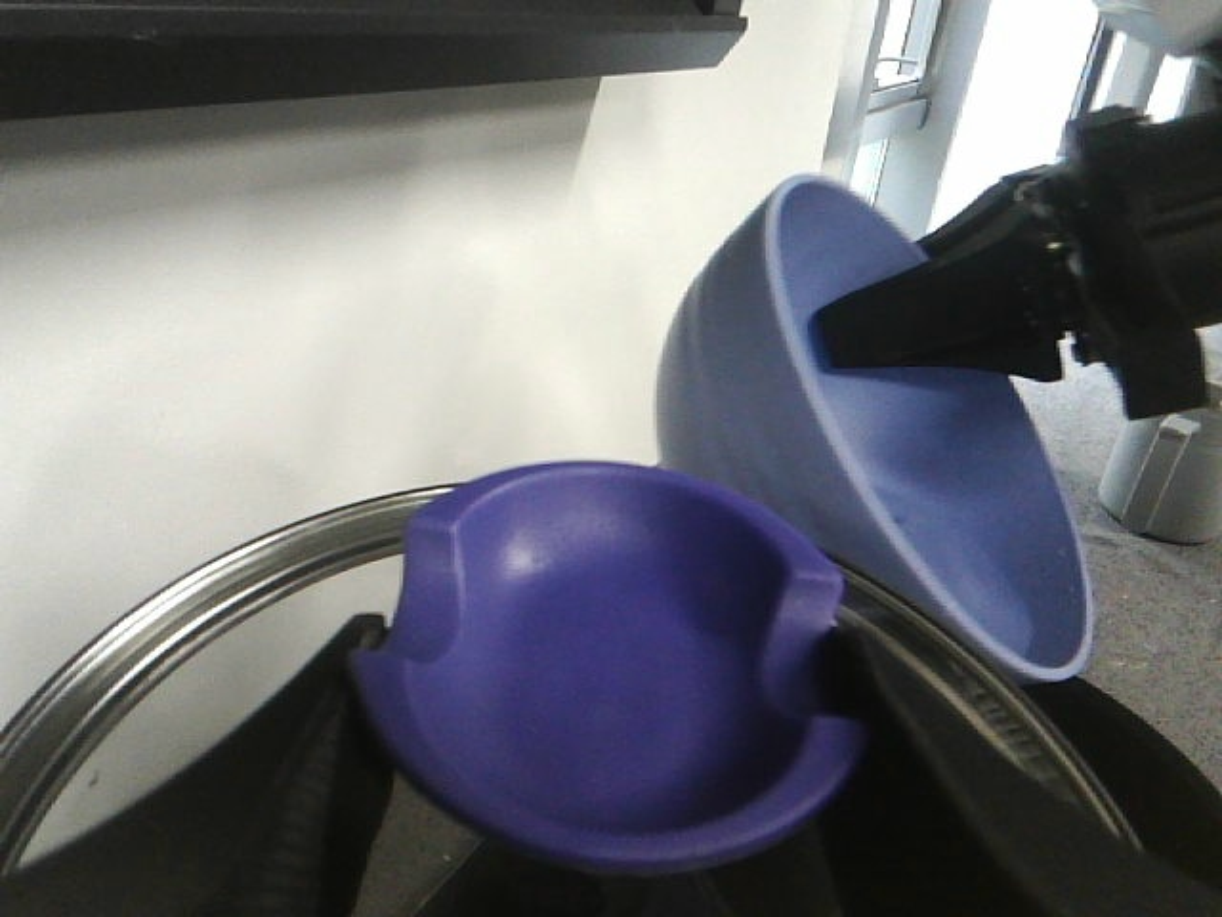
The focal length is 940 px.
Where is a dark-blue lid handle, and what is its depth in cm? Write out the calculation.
Pixel: (610, 688)
Endpoints: (403, 575), (853, 766)
Apparent span = √((853 − 403)² + (766 − 575)²) = 489 px
Physical span ≈ 5.6 cm
Distance from the camera = focal length × physical span ÷ apparent span = 940 × 5.6 ÷ 489 = 10.8 cm
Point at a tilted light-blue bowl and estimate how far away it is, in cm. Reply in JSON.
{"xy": [900, 459], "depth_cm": 31.1}
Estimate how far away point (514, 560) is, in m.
0.125
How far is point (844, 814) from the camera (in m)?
0.103
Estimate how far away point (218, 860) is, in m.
0.066
